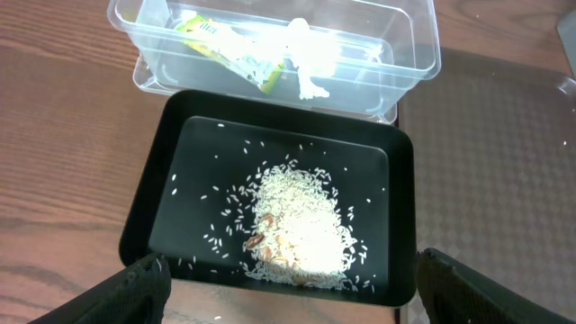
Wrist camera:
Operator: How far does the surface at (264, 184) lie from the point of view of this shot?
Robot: About 0.321 m.
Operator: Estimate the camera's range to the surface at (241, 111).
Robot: About 0.331 m.
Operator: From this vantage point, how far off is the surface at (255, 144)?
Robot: About 0.338 m.
